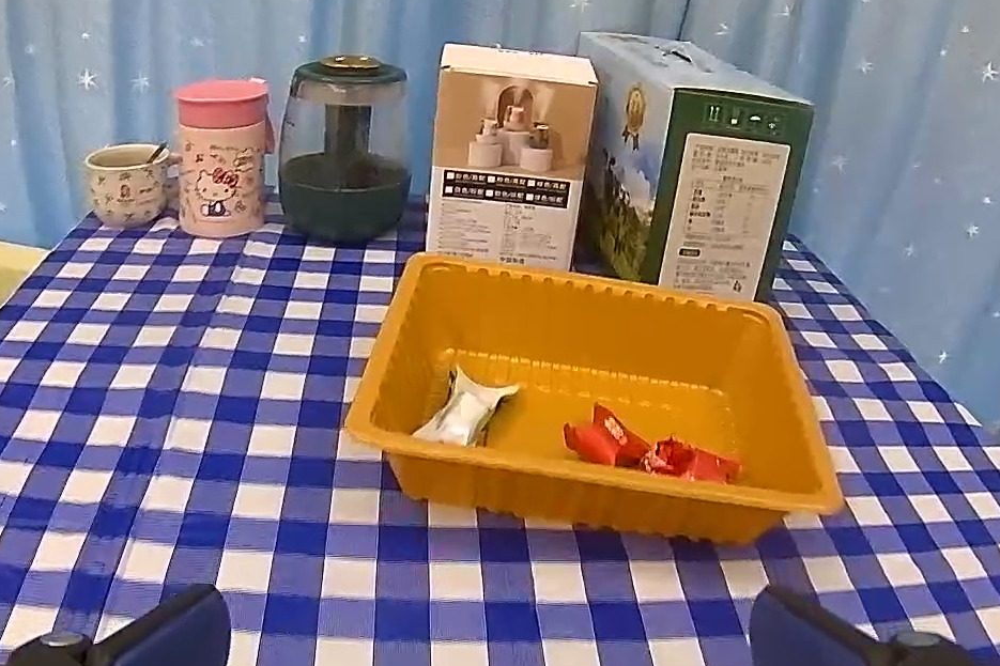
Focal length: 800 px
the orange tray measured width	27.5 centimeters
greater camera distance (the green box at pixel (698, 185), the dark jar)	the dark jar
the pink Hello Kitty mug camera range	69.5 centimeters
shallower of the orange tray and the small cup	the orange tray
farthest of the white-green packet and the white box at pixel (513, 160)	the white box
